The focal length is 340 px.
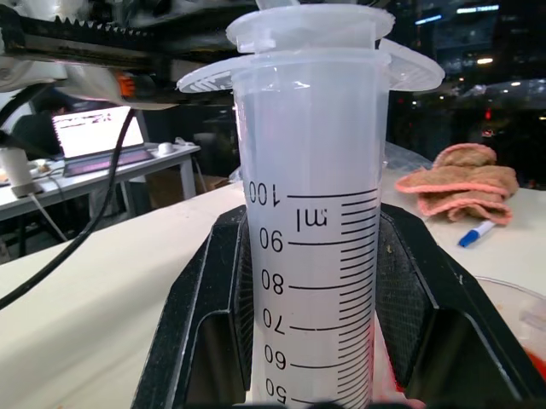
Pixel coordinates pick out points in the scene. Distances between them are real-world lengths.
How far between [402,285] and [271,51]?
5.6 centimetres

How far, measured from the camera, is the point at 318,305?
75mm

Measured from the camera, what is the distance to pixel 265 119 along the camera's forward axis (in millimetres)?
70

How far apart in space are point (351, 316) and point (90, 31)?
0.108m

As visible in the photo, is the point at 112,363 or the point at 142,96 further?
the point at 112,363

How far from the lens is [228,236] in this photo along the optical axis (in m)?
0.076

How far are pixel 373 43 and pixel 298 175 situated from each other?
0.104ft

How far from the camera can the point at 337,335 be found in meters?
0.077

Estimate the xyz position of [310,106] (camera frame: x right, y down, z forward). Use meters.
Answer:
(0.008, -0.019, 0.066)

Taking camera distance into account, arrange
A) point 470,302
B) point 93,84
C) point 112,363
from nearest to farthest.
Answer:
point 470,302
point 93,84
point 112,363

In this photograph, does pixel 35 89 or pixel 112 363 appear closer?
pixel 35 89

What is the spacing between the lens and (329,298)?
0.075 metres

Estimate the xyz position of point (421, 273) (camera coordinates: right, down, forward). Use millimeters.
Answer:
(29, 13, 63)

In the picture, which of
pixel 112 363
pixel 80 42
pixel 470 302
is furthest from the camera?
pixel 112 363

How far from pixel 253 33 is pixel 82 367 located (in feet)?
1.133

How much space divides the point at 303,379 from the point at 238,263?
36mm

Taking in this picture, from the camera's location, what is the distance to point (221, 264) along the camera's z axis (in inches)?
2.68

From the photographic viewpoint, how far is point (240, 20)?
0.071 m

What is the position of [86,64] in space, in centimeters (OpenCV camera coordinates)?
(-5.8, -4.5, 10.5)

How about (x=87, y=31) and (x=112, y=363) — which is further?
(x=112, y=363)

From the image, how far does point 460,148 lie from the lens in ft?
1.769

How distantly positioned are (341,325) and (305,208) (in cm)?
2.9

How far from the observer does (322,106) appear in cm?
6.6
